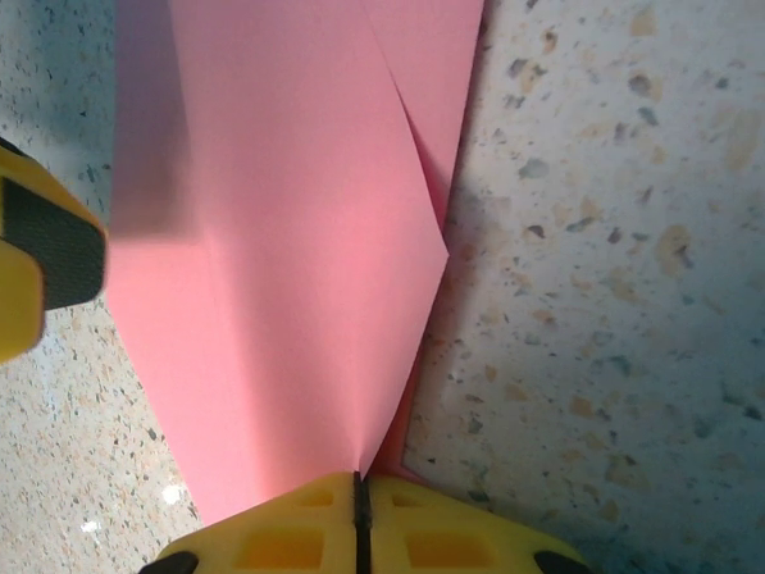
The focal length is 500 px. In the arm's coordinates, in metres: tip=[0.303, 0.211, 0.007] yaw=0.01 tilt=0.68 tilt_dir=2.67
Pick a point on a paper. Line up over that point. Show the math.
Paper: at (291, 255)
Spot straight below the gripper: (369, 495)
Error right in the picture ≈ -0.017 m
Error up in the picture ≈ 0.044 m
Picture right, in the arm's axes = (cos(yaw), sin(yaw)) = (cos(0.01), sin(0.01)) = (1.000, 0.010)
Picture up, in the arm's axes = (-sin(yaw), cos(yaw)) = (-0.010, 1.000)
Move = error right · picture right + error up · picture up = -0.017 · (1.000, 0.010) + 0.044 · (-0.010, 1.000) = (-0.017, 0.044) m
Target = tip + move = (0.303, 0.211) + (-0.017, 0.044) = (0.286, 0.255) m
Length of the move = √((-0.017)² + 0.044²) = 0.047 m
Lined up before the move (within 0.02 m)? 0.047 ≥ 0.02, so no
